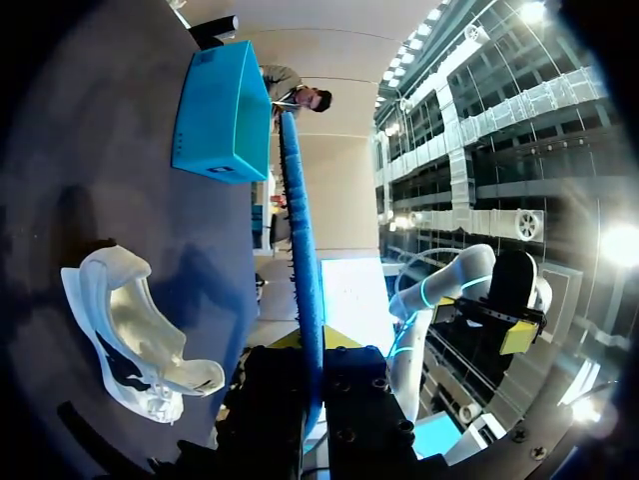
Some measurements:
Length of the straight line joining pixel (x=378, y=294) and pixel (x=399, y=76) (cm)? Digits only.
657.3
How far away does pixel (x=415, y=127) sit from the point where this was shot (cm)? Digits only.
553.6
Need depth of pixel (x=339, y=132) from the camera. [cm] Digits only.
245.1
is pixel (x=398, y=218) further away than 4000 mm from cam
Yes
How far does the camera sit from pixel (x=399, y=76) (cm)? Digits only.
461.9
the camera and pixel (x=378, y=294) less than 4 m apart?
Yes
